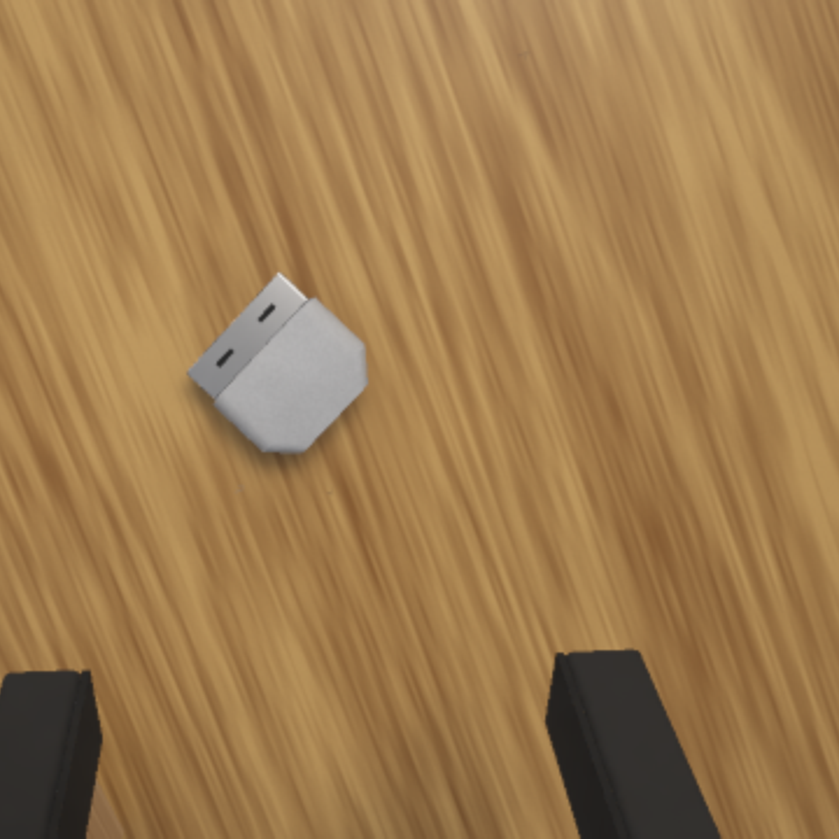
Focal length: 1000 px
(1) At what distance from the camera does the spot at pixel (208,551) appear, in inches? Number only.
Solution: 9
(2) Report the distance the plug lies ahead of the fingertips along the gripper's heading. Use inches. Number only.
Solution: 3
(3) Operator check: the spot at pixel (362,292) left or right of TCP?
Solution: right
